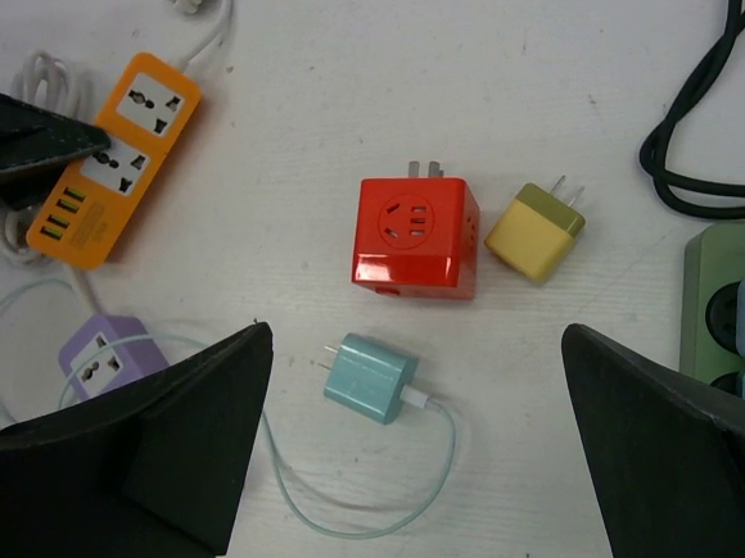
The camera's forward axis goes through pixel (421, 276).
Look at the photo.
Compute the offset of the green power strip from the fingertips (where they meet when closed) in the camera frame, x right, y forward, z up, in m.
(0.158, 0.103, 0.030)
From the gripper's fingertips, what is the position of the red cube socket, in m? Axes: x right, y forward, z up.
(0.000, 0.116, 0.045)
